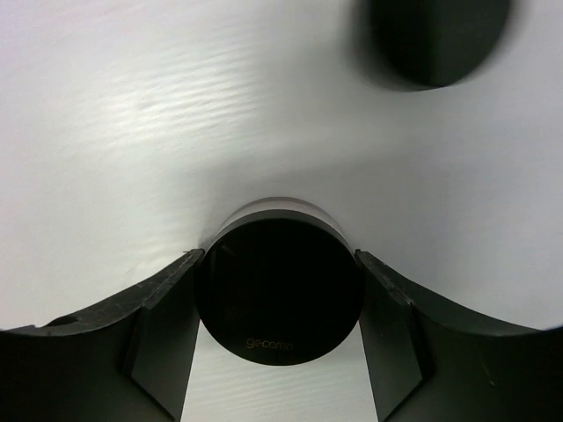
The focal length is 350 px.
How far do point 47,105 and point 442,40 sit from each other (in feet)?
0.463

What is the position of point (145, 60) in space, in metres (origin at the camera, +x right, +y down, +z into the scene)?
(-0.049, -0.056, 0.128)

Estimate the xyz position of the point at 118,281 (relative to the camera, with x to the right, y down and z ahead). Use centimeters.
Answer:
(-7.3, 3.3, 15.6)

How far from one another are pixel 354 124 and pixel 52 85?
117mm

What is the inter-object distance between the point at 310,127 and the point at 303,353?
8.6 centimetres

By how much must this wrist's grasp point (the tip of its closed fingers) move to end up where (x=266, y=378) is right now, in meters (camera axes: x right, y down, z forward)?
(-0.006, 0.063, 0.022)

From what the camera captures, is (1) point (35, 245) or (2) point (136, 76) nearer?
(2) point (136, 76)

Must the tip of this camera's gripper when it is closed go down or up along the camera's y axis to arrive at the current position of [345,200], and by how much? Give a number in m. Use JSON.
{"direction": "up", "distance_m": 0.024}

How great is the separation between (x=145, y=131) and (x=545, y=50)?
0.152 meters

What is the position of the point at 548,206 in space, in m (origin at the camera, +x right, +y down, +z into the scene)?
(0.112, -0.002, 0.142)

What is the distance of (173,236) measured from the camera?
0.149 m

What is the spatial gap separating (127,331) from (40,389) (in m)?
0.022

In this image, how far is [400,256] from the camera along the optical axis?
5.91 inches

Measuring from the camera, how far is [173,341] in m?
0.103

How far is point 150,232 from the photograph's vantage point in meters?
0.149

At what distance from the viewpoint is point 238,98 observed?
131 mm

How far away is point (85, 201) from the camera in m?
0.145

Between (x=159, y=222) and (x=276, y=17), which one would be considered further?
(x=159, y=222)

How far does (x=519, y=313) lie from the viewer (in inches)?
6.20

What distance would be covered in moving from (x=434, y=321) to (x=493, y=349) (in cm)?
2.3

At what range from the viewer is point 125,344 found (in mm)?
72

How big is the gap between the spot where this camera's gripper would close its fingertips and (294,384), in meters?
0.071

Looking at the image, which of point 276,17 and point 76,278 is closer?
point 276,17

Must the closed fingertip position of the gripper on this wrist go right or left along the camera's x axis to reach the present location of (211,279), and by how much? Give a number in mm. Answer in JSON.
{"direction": "left", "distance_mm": 24}

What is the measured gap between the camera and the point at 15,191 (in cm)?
14.4
